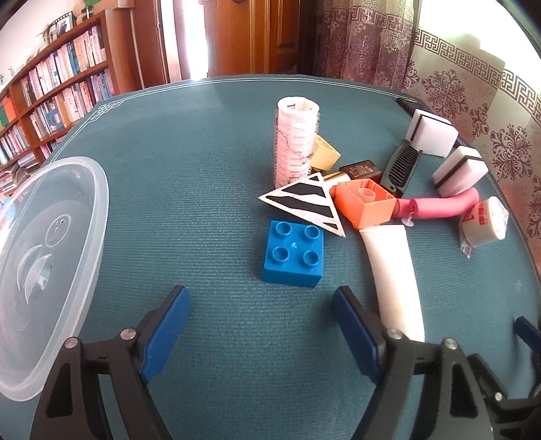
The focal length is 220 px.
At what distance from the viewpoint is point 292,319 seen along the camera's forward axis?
0.346 ft

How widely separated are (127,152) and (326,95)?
297 mm

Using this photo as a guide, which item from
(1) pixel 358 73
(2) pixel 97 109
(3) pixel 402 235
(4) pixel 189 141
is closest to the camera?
(3) pixel 402 235

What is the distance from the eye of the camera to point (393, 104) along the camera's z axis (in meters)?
0.331

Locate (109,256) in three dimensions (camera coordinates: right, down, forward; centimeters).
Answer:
(-11.0, 2.3, 11.9)

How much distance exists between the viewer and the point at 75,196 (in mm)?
147

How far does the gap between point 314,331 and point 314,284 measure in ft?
0.084

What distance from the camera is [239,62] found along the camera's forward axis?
1.365 ft

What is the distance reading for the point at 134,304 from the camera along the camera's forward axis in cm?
10.2

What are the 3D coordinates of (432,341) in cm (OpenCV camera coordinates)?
(10.4, 7.4, 9.4)

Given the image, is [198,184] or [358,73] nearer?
[198,184]

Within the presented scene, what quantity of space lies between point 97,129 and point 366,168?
1.210 ft

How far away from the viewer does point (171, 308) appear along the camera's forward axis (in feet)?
0.277

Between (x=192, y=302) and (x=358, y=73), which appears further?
(x=358, y=73)

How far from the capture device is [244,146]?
0.197 metres

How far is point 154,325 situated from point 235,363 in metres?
0.045

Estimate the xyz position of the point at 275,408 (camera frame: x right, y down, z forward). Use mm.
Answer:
(3, 88, 75)

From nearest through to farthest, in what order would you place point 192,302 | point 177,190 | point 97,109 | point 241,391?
point 241,391 → point 192,302 → point 177,190 → point 97,109

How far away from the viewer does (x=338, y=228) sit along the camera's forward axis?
11.9cm

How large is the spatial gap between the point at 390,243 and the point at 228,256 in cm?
10.4

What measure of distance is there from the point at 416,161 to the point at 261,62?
51.6 cm

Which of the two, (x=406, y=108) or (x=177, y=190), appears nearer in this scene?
(x=177, y=190)

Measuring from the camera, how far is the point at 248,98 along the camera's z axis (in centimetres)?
28.1
